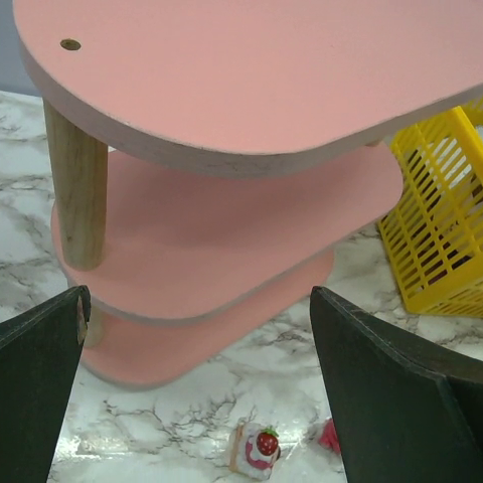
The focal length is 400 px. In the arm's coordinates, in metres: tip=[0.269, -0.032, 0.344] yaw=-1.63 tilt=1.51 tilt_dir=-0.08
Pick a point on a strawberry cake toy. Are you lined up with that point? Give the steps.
Strawberry cake toy: pixel (256, 453)
Spot straight below the gripper: (133, 448)
Error right in the image ≈ 0.115 m
Error up in the image ≈ -0.009 m
Image right, in the arm's axes = (cos(yaw), sin(yaw)) = (cos(-1.63), sin(-1.63)) = (-0.059, -0.998)
Image up, in the arm's axes = (-sin(yaw), cos(yaw)) = (0.998, -0.059)
Move = error right × image right + error up × image up = 0.115 × (-0.059, -0.998) + (-0.009) × (0.998, -0.059) = (-0.016, -0.114) m
Goal = tip + move = (0.269, -0.032) + (-0.016, -0.114) = (0.253, -0.146) m
Distance to move = √((-0.016)² + (-0.114)²) = 0.115 m
Lined up (within 0.02 m)? 0.115 ≥ 0.02, so no
